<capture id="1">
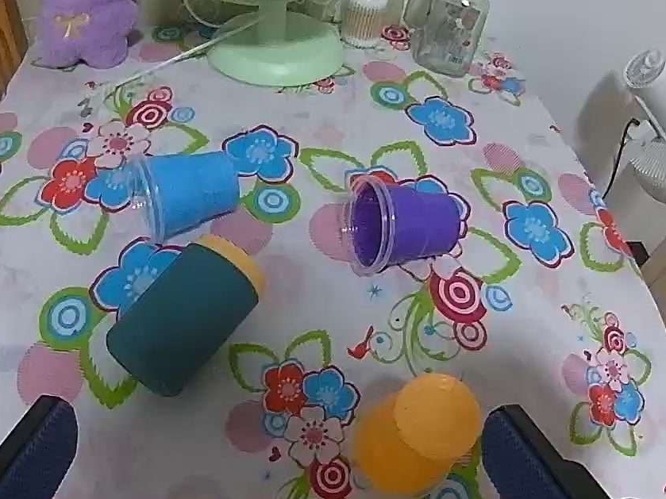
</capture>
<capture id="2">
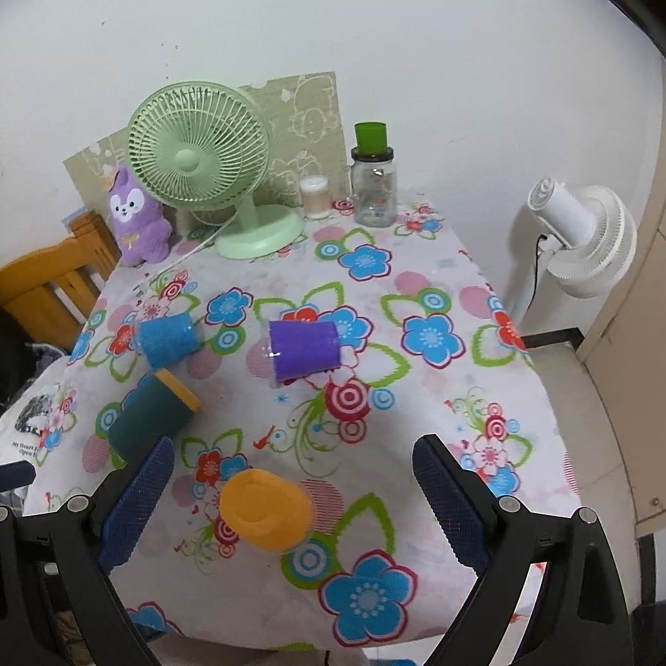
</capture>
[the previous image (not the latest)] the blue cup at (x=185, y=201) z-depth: 38.9 centimeters
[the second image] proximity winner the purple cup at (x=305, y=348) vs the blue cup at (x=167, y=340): the purple cup
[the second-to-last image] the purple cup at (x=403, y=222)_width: 6.5 centimeters
